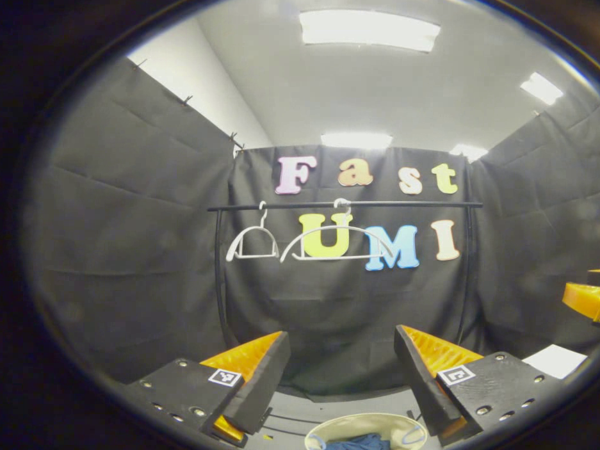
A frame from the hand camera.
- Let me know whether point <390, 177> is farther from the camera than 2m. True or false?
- False
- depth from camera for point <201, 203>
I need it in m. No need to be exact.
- 1.3m
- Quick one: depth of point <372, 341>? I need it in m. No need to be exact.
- 1.0m
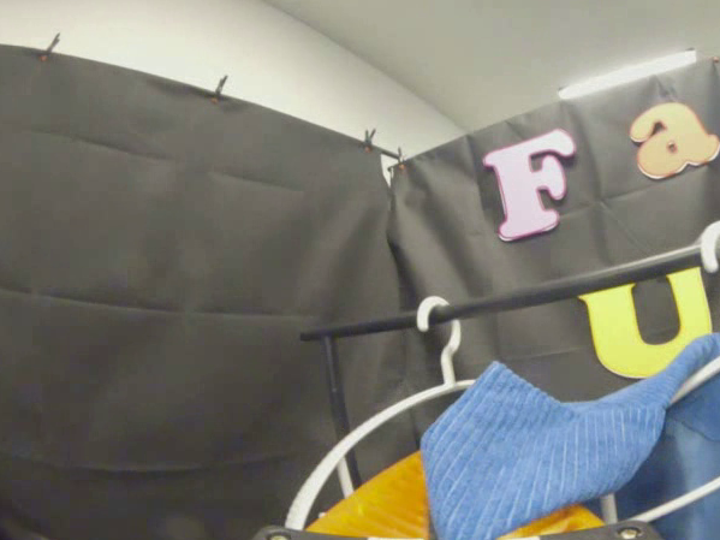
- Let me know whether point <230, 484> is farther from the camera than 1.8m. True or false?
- False
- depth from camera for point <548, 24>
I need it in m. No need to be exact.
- 1.9m
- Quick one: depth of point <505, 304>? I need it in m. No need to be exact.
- 0.3m
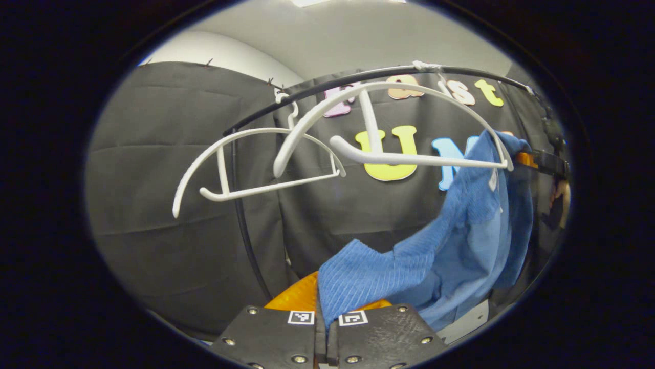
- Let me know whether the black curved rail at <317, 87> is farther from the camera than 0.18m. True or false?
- True
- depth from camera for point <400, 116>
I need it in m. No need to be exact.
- 0.8m
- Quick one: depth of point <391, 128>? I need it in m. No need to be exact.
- 0.8m
